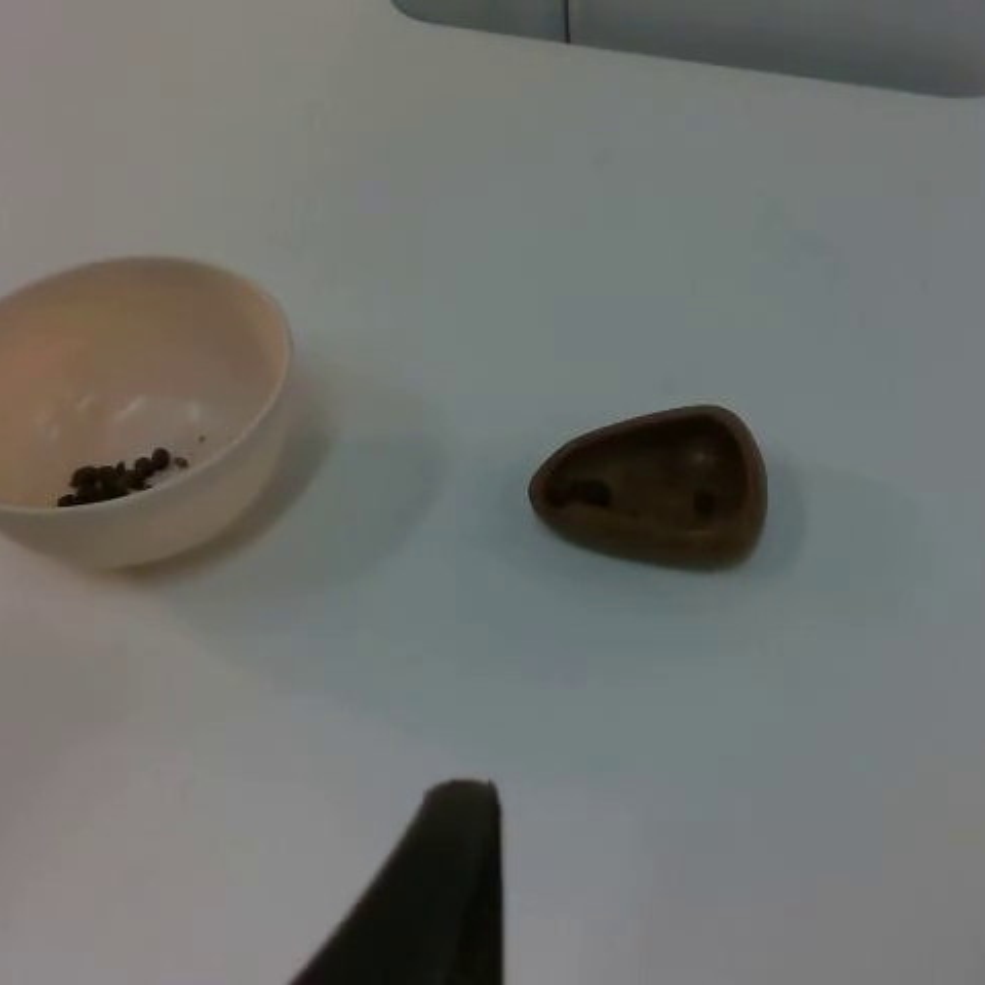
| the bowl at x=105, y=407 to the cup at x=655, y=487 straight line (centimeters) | 25 |
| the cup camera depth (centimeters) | 52 |
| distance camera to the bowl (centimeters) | 55 |
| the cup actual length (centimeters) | 9 |
